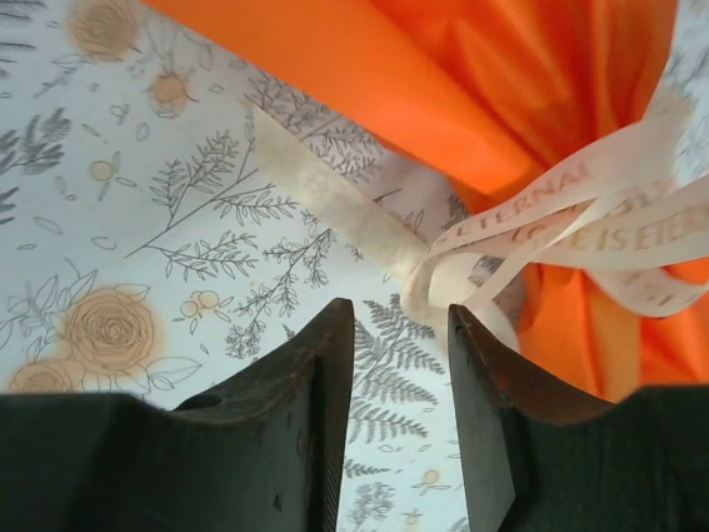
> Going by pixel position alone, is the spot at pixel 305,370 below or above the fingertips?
Below
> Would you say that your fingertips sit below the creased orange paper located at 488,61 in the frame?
Yes
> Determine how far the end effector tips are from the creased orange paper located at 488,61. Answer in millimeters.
About 128 millimeters
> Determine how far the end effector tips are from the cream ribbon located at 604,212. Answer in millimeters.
About 92 millimeters
